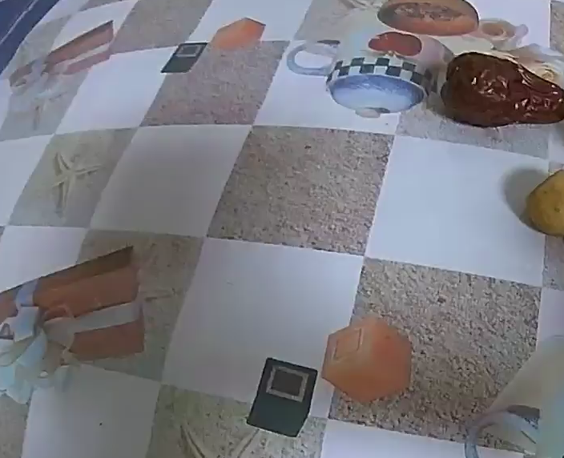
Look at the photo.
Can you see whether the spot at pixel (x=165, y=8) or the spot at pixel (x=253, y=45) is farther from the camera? spot at pixel (x=165, y=8)
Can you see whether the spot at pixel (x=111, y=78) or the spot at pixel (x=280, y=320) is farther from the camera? spot at pixel (x=111, y=78)
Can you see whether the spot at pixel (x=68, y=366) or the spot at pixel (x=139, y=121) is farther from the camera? spot at pixel (x=139, y=121)
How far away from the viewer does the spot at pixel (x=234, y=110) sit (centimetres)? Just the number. 24.3
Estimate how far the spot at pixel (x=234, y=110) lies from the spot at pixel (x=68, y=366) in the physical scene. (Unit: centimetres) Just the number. 14.1
